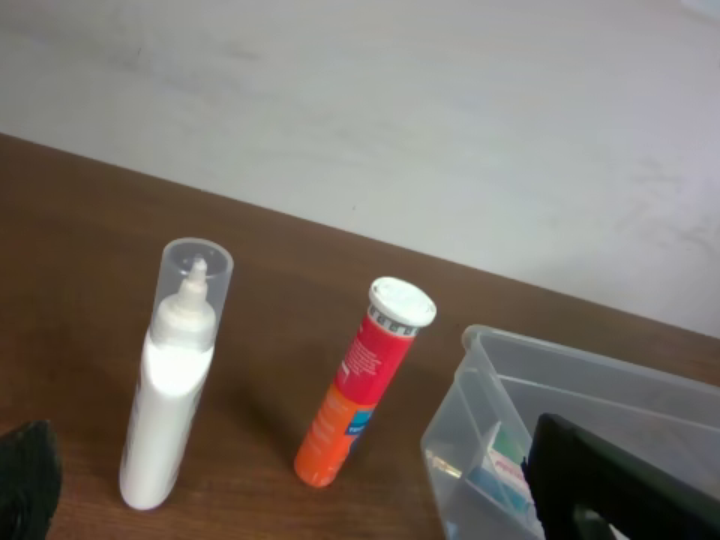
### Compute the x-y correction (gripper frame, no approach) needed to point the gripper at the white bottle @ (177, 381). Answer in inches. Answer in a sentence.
The alignment correction needed for the white bottle @ (177, 381) in the gripper's own frame is 1.9 inches to the left and 2.3 inches down.

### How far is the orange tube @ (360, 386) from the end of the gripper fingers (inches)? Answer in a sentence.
The distance separating the orange tube @ (360, 386) from the fingertips is 6.7 inches.

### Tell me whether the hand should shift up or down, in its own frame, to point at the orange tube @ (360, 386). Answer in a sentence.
For pointing at the orange tube @ (360, 386), the required vertical shift in the gripper's own frame is down.

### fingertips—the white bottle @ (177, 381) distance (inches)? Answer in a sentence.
The white bottle @ (177, 381) sits 4.6 inches from the gripper's fingertips.

